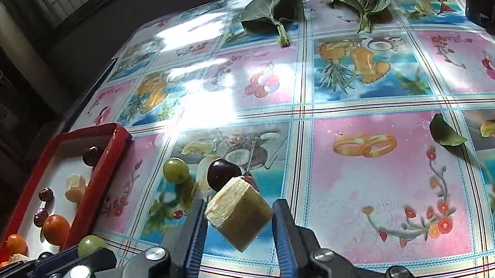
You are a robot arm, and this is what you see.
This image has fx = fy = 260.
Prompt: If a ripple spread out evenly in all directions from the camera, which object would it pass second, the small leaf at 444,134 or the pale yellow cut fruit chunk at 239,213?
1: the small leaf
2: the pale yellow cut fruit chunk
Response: 1

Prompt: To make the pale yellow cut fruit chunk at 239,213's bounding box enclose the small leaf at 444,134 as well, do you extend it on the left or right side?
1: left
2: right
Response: 2

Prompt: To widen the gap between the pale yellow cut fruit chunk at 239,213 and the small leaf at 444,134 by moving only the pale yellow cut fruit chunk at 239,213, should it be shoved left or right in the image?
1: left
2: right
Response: 1

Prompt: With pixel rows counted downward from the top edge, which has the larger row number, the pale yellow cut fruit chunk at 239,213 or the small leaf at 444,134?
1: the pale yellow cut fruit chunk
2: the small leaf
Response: 1

